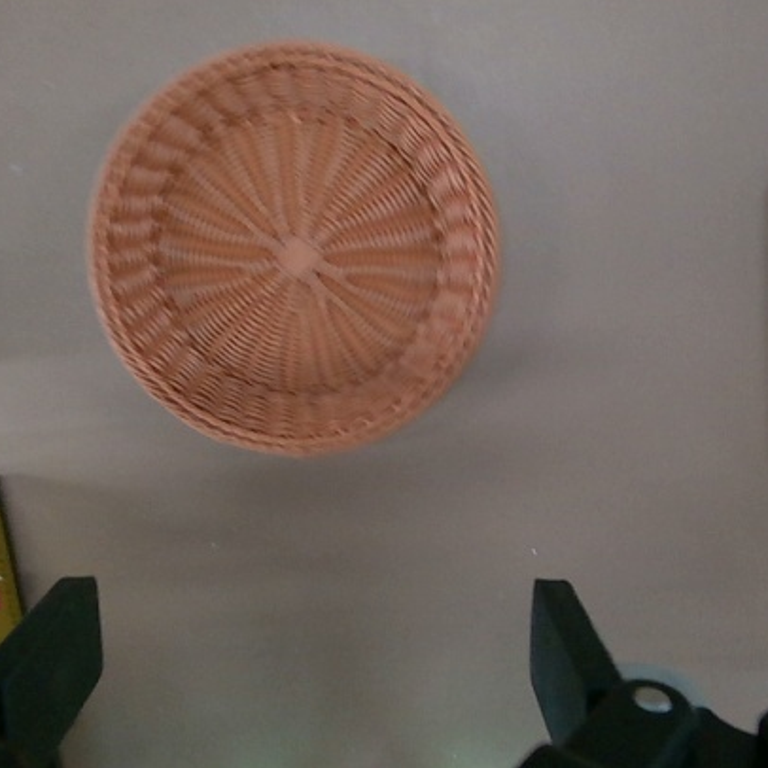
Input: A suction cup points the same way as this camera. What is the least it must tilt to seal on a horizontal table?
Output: around 14°
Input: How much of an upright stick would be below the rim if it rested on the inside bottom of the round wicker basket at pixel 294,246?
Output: around 4.7 cm
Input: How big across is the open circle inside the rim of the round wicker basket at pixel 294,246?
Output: around 27.7 cm
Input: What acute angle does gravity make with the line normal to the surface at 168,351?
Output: around 59°
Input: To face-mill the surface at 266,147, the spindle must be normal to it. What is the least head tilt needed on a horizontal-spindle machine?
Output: around 89°
